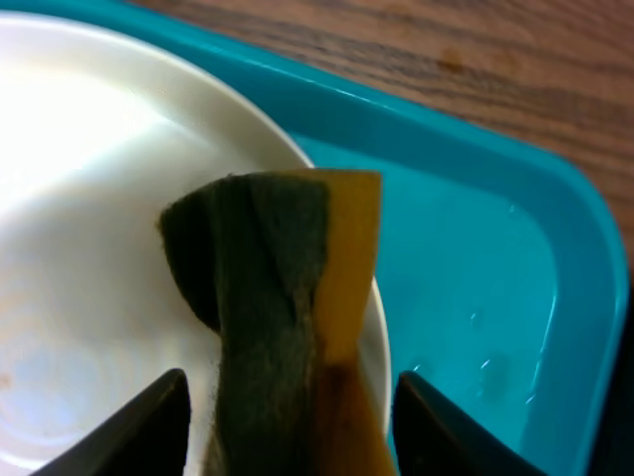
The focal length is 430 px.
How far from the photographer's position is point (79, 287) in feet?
0.385

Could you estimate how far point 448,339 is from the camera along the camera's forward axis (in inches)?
5.94

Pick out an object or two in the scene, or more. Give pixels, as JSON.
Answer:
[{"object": "sponge", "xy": [266, 291]}]

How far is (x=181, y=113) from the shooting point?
0.119 metres

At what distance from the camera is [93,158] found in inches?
4.56

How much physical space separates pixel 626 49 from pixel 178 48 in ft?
0.529

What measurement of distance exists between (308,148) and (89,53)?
0.067 m

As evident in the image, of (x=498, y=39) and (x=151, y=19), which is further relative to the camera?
(x=498, y=39)

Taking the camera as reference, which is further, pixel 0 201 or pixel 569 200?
pixel 569 200

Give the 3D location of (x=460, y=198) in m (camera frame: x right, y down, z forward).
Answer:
(0.049, -0.013, 0.150)

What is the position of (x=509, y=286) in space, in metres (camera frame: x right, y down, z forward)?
(0.068, 0.017, 0.156)

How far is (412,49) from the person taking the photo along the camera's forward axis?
0.472 ft

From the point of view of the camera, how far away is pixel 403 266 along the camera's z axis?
146mm

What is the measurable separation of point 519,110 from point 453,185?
0.038 m

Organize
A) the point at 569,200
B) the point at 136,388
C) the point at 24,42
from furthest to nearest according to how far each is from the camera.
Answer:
the point at 569,200 → the point at 136,388 → the point at 24,42

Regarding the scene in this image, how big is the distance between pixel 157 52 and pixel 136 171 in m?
0.033

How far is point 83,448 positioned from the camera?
0.059 meters

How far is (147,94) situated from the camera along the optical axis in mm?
116
